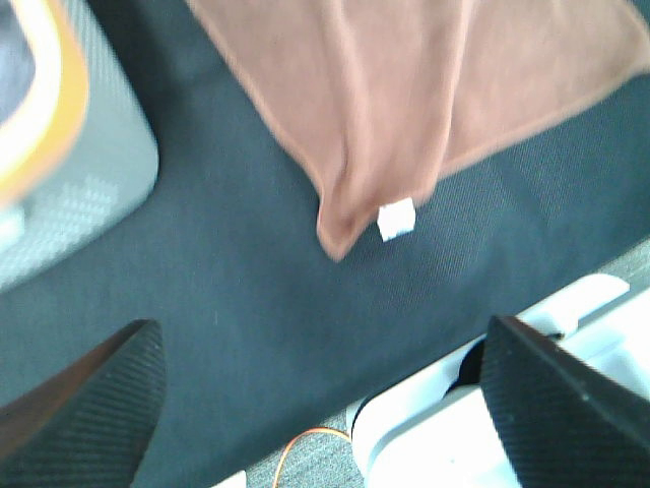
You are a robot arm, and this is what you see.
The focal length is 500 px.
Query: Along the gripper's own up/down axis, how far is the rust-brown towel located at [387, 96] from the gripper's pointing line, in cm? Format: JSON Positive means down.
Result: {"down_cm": -2.3}
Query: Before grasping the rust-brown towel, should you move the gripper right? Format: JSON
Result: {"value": true}
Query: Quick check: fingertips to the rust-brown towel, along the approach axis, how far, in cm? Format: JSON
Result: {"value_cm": 31.6}
